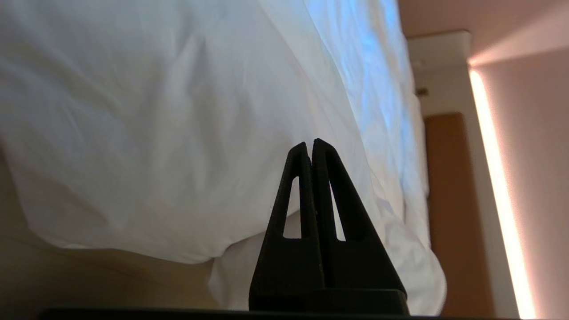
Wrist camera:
Quick one: depth of the surface at (86,217)?
The surface at (86,217) appears at a camera distance of 264 mm.

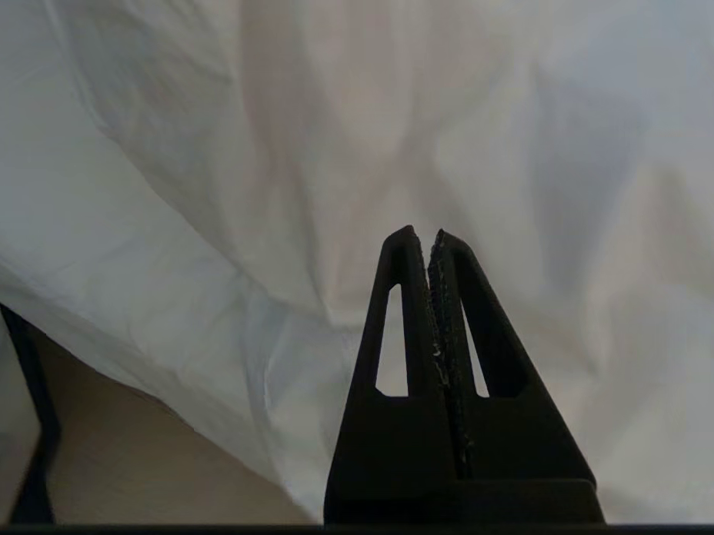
Quick one: depth of the surface at (128,198)?
The surface at (128,198) appears at a camera distance of 274 mm.

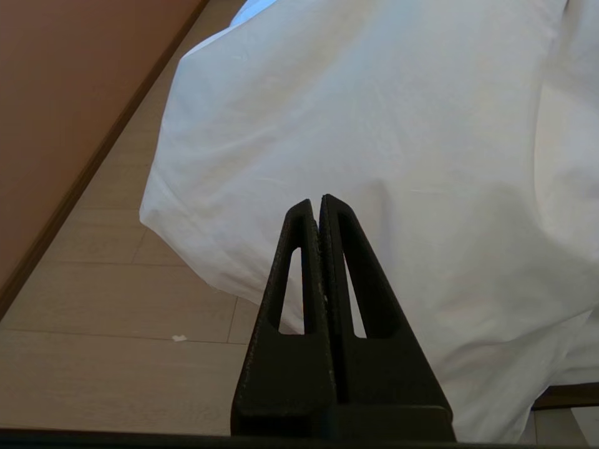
Quick one: depth of the surface at (530,40)?
The surface at (530,40) appears at a camera distance of 252 mm.

